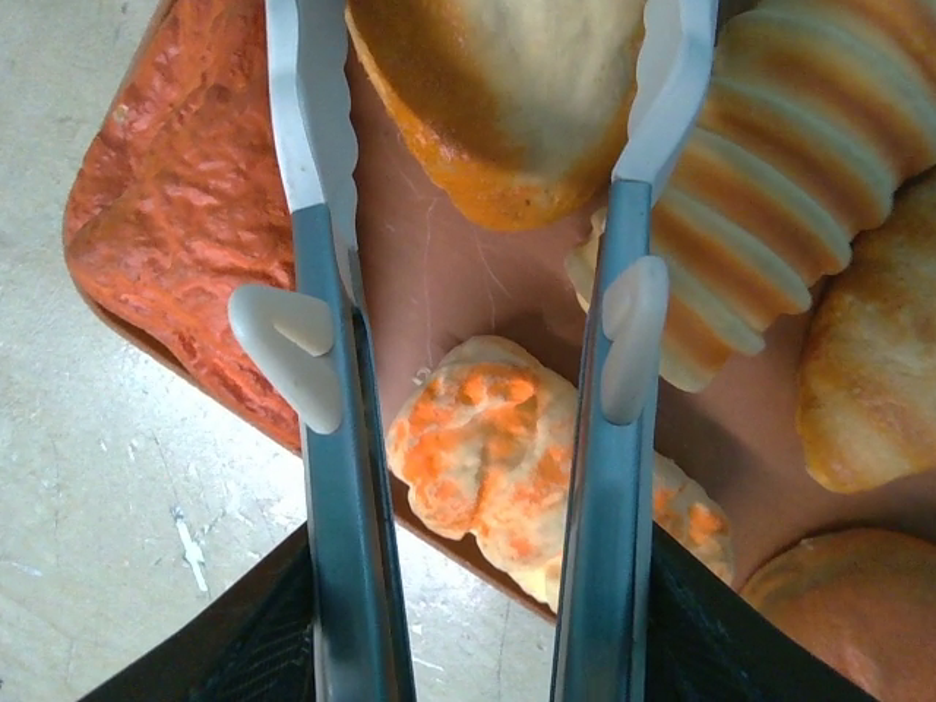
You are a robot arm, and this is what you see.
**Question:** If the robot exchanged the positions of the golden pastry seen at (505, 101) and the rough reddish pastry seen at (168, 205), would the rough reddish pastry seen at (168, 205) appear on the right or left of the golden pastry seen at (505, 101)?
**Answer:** right

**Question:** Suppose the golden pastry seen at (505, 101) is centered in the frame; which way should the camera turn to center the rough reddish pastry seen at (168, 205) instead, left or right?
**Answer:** left

